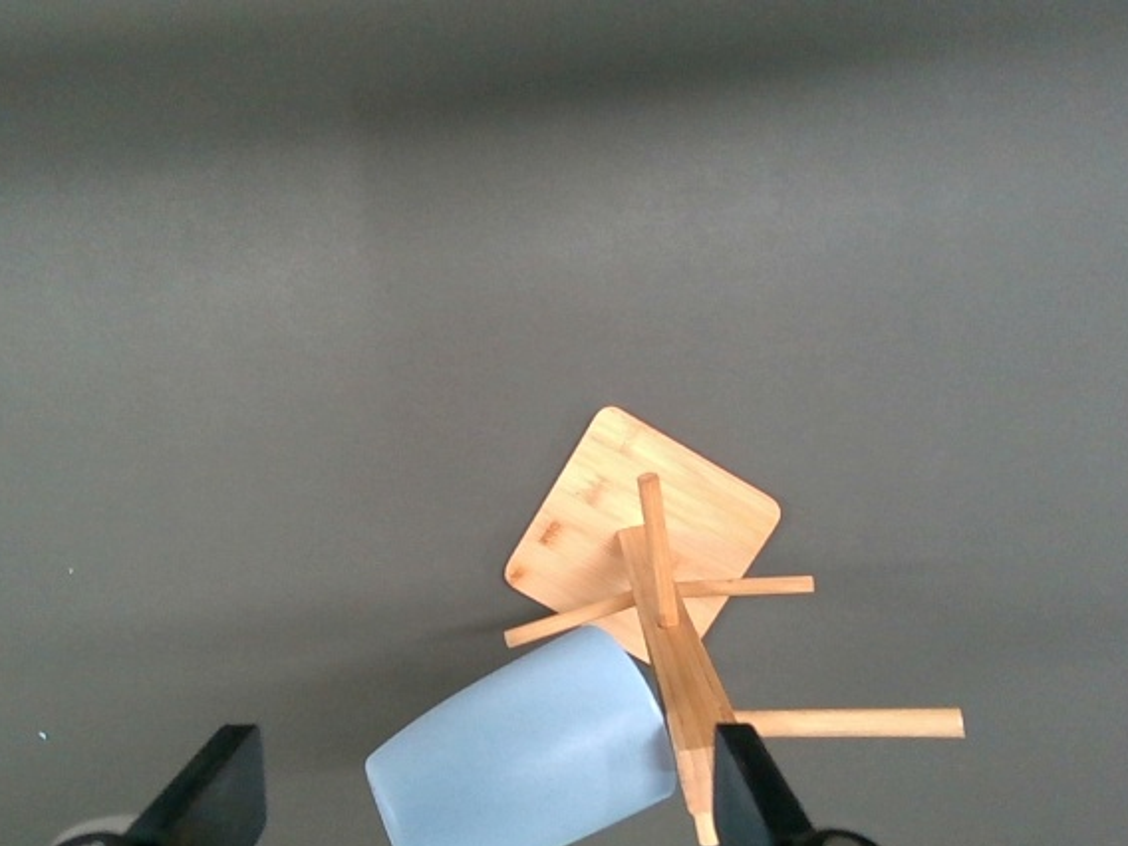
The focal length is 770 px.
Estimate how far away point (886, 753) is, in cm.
61.7
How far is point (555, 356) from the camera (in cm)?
57.8
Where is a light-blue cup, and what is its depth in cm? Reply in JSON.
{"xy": [551, 749], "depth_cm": 28.1}
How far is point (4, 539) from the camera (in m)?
0.627
